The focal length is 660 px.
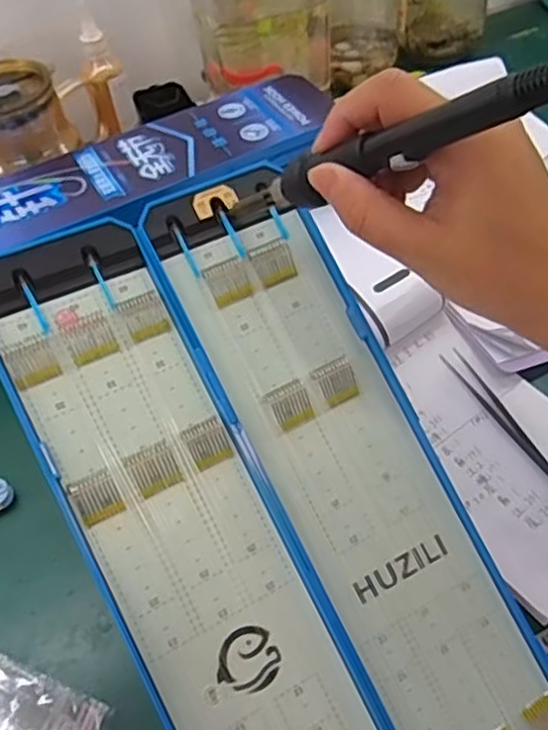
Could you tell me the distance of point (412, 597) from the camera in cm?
32.6

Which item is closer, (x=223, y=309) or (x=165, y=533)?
(x=165, y=533)

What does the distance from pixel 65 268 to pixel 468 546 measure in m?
0.248

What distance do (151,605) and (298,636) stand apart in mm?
71

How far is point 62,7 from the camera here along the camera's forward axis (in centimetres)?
60.2

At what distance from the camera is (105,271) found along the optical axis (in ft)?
1.120

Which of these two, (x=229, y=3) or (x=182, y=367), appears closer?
(x=182, y=367)

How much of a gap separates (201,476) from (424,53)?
1.979ft

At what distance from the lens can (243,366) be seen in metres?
0.342

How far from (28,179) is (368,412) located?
1.102 ft

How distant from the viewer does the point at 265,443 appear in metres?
0.333

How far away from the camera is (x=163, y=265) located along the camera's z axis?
347mm

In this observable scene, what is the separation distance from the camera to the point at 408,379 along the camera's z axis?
447 mm

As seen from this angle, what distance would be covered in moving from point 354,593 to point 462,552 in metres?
0.062

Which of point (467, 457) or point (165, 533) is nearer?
point (165, 533)

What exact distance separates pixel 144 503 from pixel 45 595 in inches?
4.57

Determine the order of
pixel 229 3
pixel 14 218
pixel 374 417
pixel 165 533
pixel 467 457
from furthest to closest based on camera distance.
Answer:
pixel 229 3, pixel 14 218, pixel 467 457, pixel 374 417, pixel 165 533

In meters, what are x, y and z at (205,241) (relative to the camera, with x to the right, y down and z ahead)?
(-0.035, -0.065, 0.356)

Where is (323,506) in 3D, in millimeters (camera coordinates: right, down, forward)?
(26, 73, 331)

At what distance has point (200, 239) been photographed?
1.167 feet

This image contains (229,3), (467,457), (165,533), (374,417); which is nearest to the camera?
(165,533)

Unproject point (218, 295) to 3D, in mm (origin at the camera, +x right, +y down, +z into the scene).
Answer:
(-28, -35, 349)

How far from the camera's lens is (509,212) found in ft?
0.790
